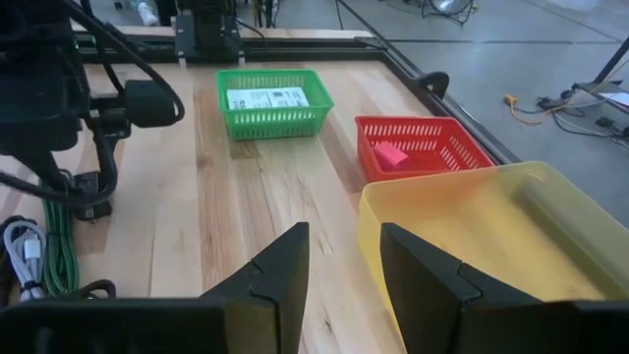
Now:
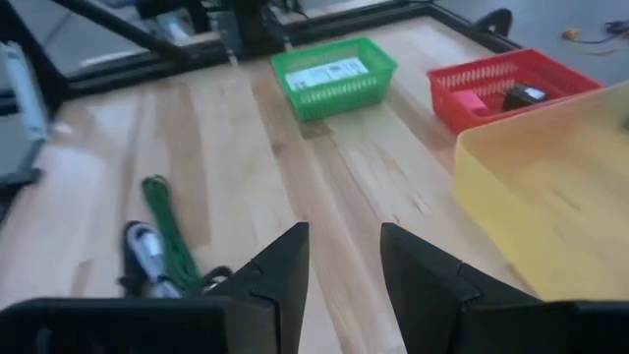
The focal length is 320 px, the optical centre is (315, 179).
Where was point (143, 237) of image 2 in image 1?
[23, 237]
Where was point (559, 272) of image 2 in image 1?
hidden
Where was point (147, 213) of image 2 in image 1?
[38, 210]
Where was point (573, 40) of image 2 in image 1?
[511, 106]
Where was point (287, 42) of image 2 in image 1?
[241, 56]
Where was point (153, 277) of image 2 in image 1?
[22, 283]
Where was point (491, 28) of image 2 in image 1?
[430, 87]
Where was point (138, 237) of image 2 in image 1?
[15, 236]
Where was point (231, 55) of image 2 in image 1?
[181, 57]
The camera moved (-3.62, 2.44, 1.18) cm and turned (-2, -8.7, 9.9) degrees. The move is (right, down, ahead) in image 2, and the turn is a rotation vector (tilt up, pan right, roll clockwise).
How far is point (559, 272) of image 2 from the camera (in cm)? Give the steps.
Match in image 1: hidden, so can't triangulate
Estimated depth ~ 22.0 cm
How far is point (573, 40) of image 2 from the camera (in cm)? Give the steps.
Match in image 1: (511, 106)
Lens distortion: small
Without the rotation = (511, 106) rotated by (2, 8.7, -9.9) degrees = (568, 44)
Shift in x = 568 - 573 = -5 px, too small to triangulate
Estimated depth ~ 224.3 cm
